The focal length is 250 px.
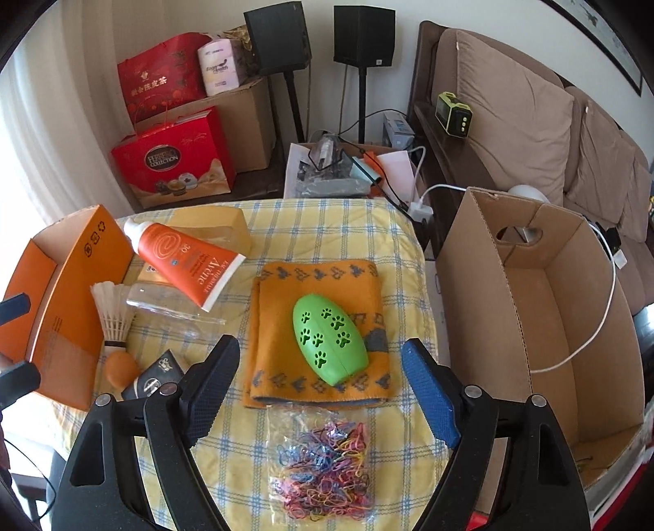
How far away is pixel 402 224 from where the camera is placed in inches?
11.48

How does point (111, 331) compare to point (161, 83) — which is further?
point (161, 83)

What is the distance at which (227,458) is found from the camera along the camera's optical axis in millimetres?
151

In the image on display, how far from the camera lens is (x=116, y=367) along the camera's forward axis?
0.164 metres

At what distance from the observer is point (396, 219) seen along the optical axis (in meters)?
0.295

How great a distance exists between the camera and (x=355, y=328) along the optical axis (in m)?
0.180

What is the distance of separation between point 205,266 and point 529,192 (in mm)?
760

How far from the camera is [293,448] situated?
0.150 metres

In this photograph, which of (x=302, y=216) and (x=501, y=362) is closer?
(x=501, y=362)

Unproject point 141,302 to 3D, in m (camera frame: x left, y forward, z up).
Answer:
(0.153, 0.173, -0.027)

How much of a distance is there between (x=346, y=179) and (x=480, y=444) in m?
0.550

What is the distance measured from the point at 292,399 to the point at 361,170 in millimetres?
563

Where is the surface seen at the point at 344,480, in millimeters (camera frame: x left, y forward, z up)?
(-17, 129, -147)

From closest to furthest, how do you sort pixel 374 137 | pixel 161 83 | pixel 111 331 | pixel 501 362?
pixel 501 362
pixel 111 331
pixel 161 83
pixel 374 137

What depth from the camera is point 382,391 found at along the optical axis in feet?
0.525

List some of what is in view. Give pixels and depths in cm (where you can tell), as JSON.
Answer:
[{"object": "clear plastic bag", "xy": [172, 302]}, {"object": "orange towel", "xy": [278, 294], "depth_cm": 21.6}, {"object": "open brown carton", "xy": [531, 327], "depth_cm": 27.6}, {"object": "orange cream tube", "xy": [184, 262], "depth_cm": 16.9}, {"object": "green egg-shaped toy", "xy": [329, 345], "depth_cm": 16.9}]

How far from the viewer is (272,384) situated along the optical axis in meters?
0.162

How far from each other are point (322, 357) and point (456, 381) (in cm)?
10.6
